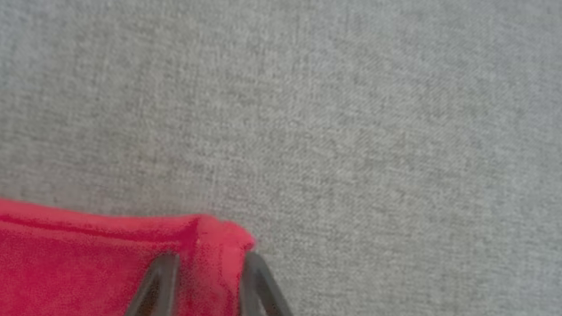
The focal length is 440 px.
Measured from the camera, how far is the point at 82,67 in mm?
97

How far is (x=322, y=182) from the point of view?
0.114m

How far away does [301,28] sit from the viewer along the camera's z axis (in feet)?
0.406

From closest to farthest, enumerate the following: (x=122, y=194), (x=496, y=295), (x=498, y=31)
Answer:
(x=122, y=194) → (x=496, y=295) → (x=498, y=31)

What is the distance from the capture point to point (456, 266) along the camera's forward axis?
0.124 m

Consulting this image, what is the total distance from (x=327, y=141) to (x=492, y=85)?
0.063 meters

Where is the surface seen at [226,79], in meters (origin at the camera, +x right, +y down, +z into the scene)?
(-0.014, -0.019, 0.111)

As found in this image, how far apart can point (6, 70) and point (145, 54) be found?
0.030 m

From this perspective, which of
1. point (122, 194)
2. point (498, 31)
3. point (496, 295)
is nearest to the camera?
point (122, 194)

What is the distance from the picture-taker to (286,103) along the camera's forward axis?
0.116 m

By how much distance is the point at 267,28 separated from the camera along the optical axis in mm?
119

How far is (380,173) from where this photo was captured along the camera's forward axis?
0.122m

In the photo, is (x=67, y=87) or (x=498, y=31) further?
(x=498, y=31)

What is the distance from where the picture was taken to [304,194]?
0.363 ft

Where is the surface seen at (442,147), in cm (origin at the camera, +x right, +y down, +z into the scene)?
(4.5, -0.2, 13.3)

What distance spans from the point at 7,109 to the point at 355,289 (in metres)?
0.091

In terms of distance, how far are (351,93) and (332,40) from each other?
0.050ft

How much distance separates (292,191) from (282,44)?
3.8 cm

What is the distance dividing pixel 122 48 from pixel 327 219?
6.3 cm

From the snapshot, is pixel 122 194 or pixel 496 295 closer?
pixel 122 194

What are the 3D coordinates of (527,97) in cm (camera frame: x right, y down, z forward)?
(7.7, -1.8, 15.3)

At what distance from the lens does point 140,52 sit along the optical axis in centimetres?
10.4

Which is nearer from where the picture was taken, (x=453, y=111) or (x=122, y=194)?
(x=122, y=194)
